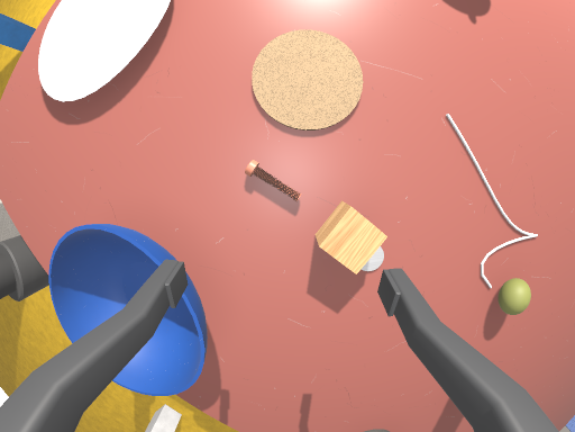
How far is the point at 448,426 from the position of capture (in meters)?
0.255

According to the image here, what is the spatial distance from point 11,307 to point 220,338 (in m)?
2.181

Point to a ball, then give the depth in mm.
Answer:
[514, 296], 182 mm

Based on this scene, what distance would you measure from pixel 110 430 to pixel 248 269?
7.610 ft

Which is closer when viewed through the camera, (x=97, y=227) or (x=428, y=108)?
(x=97, y=227)

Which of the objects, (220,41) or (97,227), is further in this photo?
(220,41)

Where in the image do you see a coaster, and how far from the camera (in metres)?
[307, 80], 0.183 metres

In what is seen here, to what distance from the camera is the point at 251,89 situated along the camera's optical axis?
0.620ft

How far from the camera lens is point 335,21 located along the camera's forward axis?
0.176 metres

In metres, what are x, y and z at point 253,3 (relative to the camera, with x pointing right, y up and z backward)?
(-0.030, 0.185, -0.175)

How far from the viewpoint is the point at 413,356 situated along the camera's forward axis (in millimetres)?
227

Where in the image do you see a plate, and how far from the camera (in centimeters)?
(93, 43), 17.5 centimeters

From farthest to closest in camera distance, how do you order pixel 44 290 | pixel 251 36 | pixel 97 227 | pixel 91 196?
1. pixel 44 290
2. pixel 91 196
3. pixel 251 36
4. pixel 97 227

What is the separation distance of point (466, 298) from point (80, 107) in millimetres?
442

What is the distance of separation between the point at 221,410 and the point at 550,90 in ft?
1.830

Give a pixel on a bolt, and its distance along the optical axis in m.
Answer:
[271,180], 0.193 m

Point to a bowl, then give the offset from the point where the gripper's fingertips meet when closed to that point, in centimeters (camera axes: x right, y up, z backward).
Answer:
(108,284), offset (-17.7, -4.6, -12.3)

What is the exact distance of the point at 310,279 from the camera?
8.42 inches

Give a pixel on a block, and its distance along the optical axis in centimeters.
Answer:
(349,237), 17.2 centimeters

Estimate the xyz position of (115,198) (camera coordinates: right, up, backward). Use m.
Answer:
(-0.160, 0.016, -0.206)

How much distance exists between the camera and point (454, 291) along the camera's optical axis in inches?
8.44

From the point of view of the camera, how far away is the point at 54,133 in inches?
7.71

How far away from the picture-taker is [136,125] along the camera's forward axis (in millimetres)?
195
